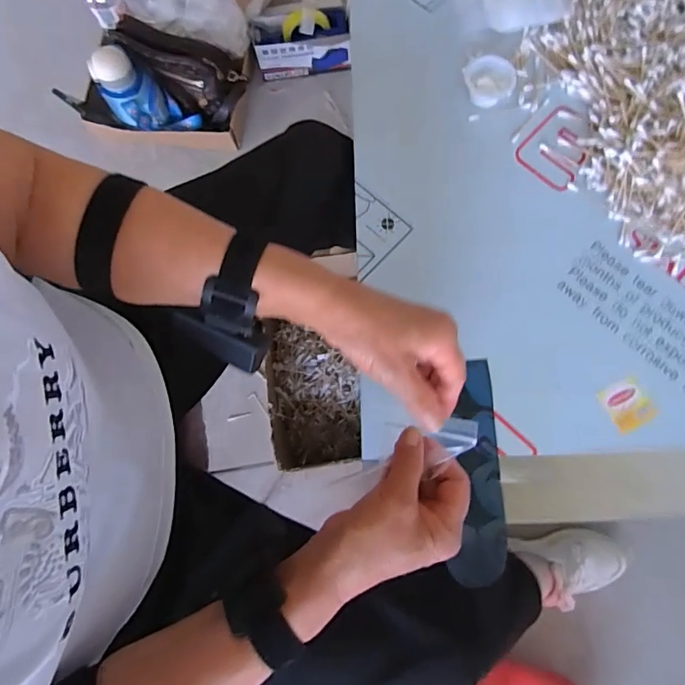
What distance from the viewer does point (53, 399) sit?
0.701ft

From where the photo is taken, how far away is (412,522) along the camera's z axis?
1.003 feet

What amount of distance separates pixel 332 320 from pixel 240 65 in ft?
3.048

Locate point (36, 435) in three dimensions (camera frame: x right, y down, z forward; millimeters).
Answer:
(-124, 37, 200)

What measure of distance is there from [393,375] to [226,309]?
0.384ft

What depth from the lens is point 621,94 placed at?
18.58 inches

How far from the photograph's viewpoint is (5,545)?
0.613ft

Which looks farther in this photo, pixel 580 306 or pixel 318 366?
pixel 318 366

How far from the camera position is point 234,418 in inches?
35.97

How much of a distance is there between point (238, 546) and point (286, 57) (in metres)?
1.006

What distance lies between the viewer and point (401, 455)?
335 mm

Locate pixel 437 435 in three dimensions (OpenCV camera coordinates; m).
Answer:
(0.070, 0.067, 0.343)

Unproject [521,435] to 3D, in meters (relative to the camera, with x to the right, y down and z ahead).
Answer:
(0.168, 0.086, 0.439)

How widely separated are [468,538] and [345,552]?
0.587ft

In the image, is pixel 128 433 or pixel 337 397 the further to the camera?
pixel 337 397

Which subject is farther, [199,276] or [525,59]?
[525,59]

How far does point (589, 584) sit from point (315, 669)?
1.824 feet

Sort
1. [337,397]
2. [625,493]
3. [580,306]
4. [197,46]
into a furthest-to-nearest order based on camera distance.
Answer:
[197,46] > [337,397] > [580,306] > [625,493]

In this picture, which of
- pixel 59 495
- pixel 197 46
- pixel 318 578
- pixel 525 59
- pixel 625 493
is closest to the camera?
pixel 59 495

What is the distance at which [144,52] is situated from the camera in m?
0.875

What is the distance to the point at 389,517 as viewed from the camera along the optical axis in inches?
11.92

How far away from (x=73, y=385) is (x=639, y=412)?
17.84 inches

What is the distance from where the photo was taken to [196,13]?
90.7 centimetres
